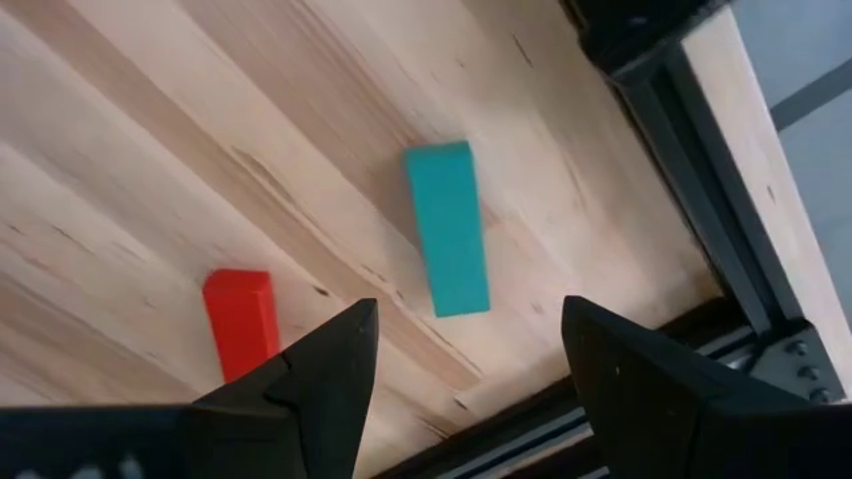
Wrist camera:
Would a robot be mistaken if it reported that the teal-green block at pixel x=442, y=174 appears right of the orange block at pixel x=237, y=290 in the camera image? no
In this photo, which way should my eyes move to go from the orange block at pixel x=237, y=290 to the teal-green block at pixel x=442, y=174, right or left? right
